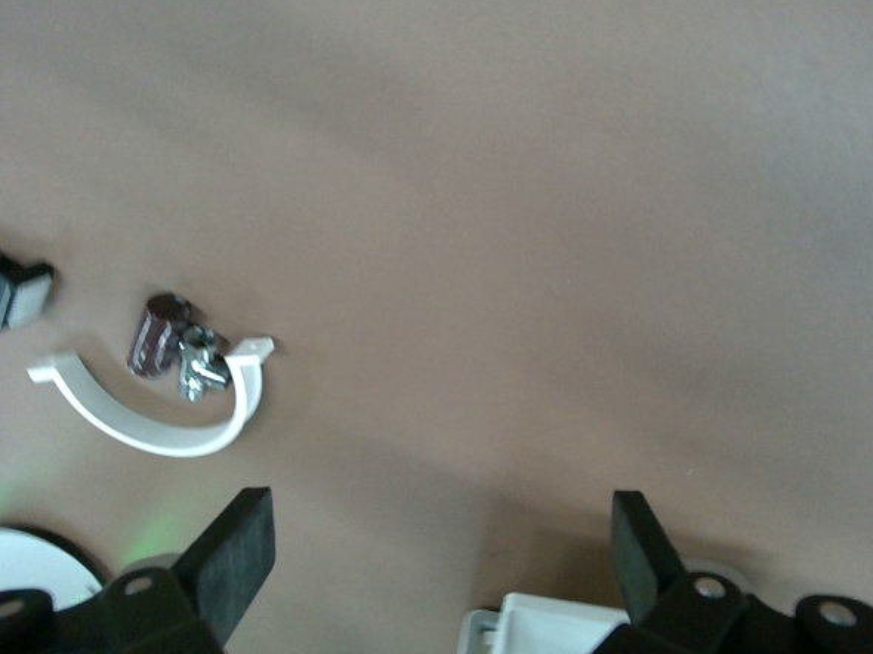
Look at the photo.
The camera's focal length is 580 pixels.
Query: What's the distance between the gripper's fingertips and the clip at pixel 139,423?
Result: 40.7 cm.
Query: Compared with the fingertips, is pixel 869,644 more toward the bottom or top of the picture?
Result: Bottom.
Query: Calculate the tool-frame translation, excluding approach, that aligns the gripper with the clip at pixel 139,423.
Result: 26.9 cm left and 6.2 cm down.
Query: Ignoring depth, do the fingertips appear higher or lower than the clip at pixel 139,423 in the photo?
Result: Lower.
